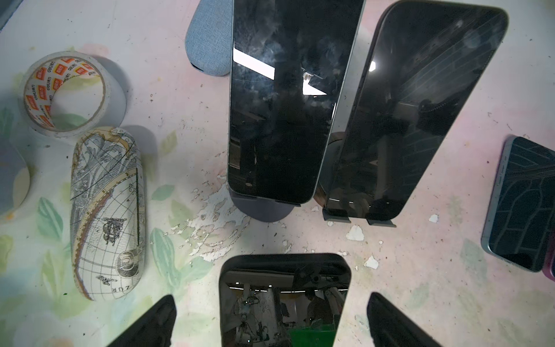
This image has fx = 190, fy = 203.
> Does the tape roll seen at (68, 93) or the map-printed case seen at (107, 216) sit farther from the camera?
tape roll
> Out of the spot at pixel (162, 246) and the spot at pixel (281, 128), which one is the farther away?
spot at pixel (162, 246)
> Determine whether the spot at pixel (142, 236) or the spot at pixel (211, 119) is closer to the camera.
spot at pixel (142, 236)
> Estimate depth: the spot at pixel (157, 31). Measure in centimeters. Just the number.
24.8
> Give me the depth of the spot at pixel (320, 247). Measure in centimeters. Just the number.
22.3
